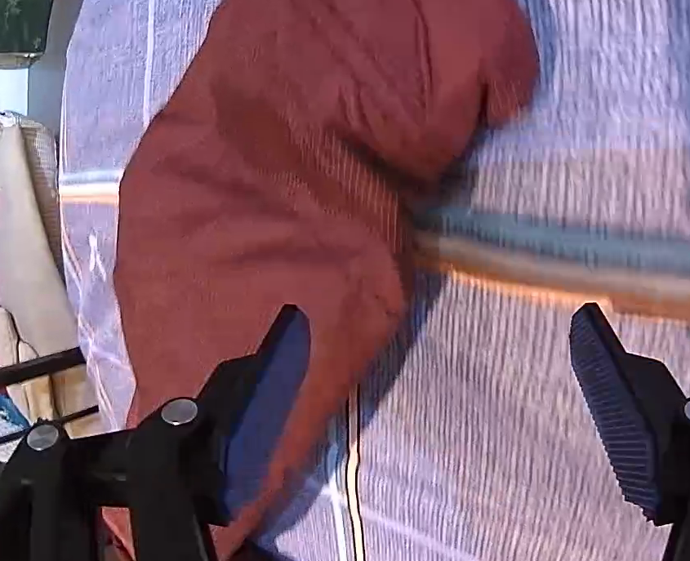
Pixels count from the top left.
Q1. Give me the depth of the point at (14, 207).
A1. Estimated at 128.5 centimeters.

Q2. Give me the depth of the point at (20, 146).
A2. Estimated at 122.1 centimeters.

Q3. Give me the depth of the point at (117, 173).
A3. Estimated at 33.4 centimeters.

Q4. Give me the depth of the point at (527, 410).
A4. Estimated at 17.5 centimeters.

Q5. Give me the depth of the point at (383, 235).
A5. Estimated at 15.9 centimeters.

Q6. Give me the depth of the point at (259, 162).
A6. Estimated at 16.5 centimeters.

